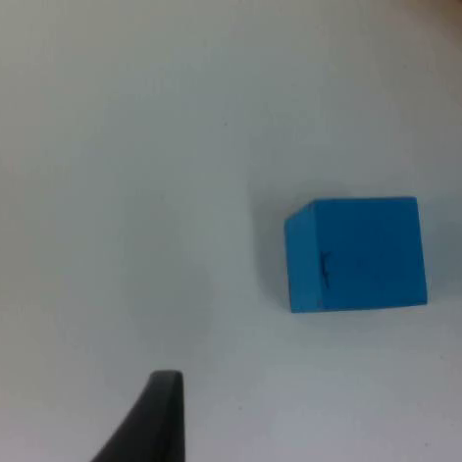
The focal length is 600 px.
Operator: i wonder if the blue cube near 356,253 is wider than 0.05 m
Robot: yes
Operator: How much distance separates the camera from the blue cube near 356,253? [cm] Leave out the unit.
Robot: 26.8
